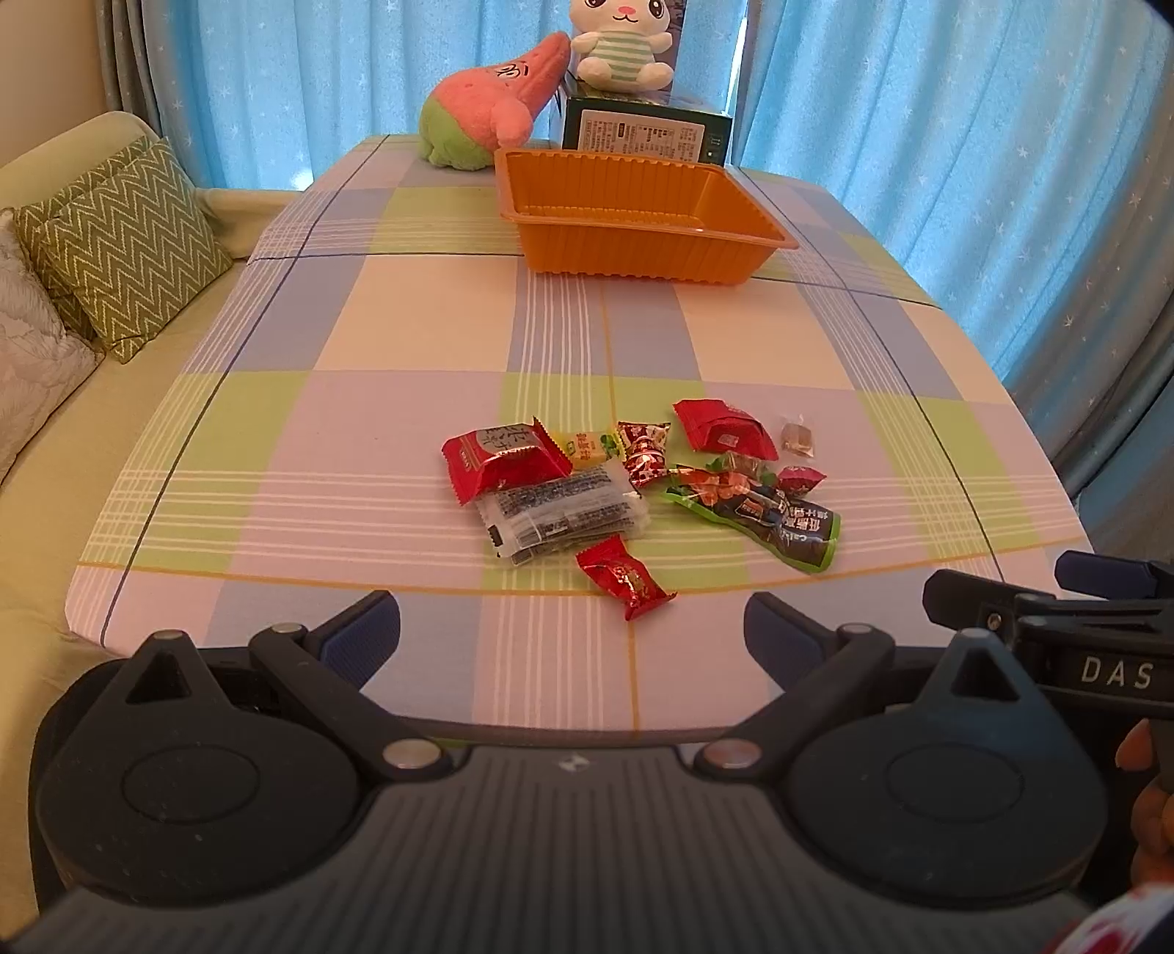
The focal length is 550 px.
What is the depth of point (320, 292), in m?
0.430
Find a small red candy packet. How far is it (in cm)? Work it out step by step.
Pixel: (515, 455)
Endpoints: (498, 426), (514, 486)
Size in the image = √((514 − 498)² + (486 − 426)²) = 62 px
Actual size ≈ 3.5 cm
Distance from the camera = focal length × actual size ÷ size in the image = 550 × 3.5 ÷ 62 = 31.0 cm
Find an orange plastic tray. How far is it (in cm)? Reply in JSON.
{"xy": [666, 233], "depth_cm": 42.7}
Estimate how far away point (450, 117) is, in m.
0.573
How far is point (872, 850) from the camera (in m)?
0.039
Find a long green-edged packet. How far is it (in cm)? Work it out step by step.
Pixel: (800, 531)
Endpoints: (743, 532), (765, 484)
Size in the image = √((765 − 743)² + (532 − 484)²) = 53 px
Actual size ≈ 3.1 cm
Distance from the camera = focal length × actual size ÷ size in the image = 550 × 3.1 ÷ 53 = 32.2 cm
